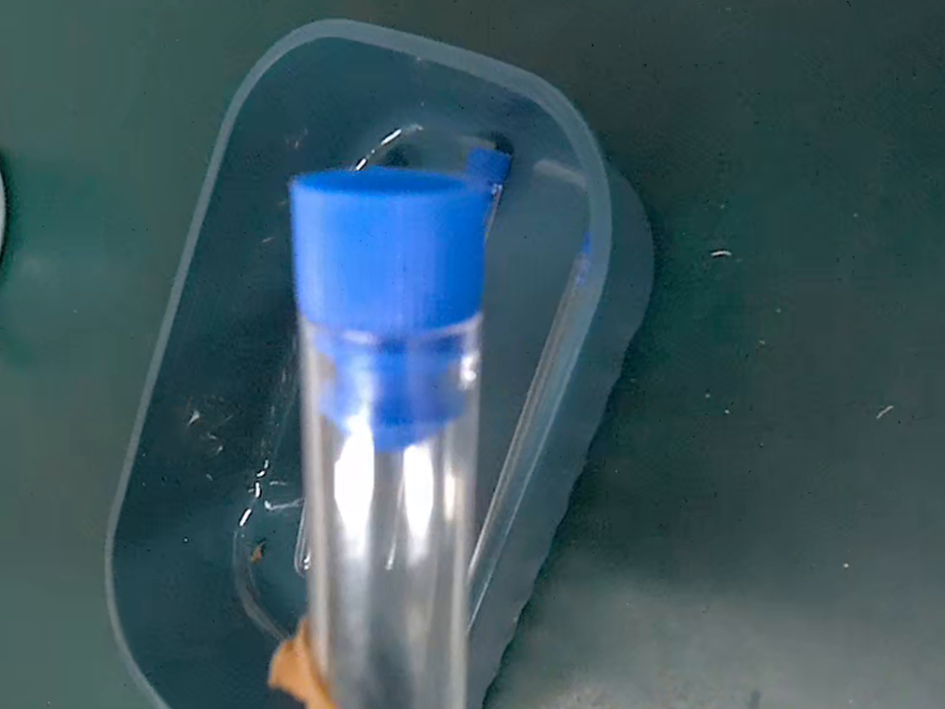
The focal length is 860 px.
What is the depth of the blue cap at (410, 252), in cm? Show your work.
Real size ≈ 1.7 cm
Edge pixels: (293, 252), (483, 252)
Apparent size = 483 − 293 = 190 px
Distance = focal length × real size ÷ apparent size = 860 × 1.7 ÷ 190 = 7.7 cm
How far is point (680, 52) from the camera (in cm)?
28.1
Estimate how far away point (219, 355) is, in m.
0.36
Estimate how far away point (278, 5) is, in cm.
39.7
